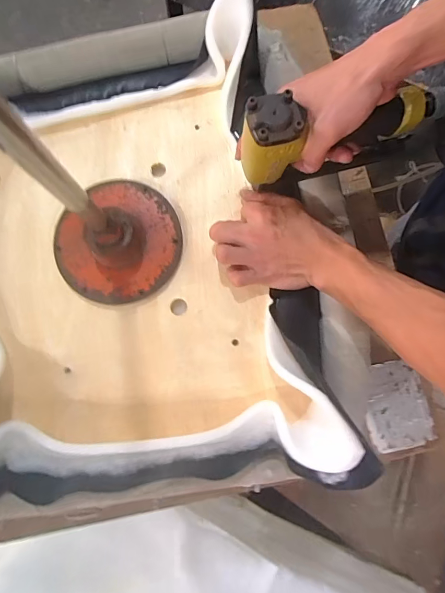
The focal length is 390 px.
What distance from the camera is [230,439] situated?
408 mm

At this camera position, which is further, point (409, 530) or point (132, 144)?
point (409, 530)

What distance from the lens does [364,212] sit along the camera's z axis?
0.506 m

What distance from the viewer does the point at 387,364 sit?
49.1cm

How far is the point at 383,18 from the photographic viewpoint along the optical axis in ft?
2.829

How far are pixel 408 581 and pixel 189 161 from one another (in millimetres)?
1295

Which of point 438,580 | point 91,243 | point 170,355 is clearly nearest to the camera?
point 91,243

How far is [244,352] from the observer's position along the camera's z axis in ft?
1.444

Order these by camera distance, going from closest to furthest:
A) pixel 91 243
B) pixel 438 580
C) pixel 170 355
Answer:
pixel 91 243
pixel 170 355
pixel 438 580

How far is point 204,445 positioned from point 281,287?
18.1cm

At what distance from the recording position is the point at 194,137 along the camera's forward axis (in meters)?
0.468

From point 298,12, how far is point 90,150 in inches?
14.71

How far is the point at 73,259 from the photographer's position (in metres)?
0.434

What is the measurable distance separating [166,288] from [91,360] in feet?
0.376

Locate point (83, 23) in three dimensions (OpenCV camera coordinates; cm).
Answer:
(-64.7, -126.4, 164.7)

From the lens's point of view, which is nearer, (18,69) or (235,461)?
(235,461)

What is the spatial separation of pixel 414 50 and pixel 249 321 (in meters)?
0.290

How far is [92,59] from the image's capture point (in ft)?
1.532

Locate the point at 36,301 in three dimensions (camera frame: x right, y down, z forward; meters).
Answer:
(-0.212, 0.004, 0.431)

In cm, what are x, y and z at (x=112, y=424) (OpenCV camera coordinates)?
(-12.5, 14.1, 44.2)

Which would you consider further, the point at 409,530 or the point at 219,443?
the point at 409,530

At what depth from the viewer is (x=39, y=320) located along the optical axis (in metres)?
0.428

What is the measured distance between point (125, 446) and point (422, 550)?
124.4 centimetres
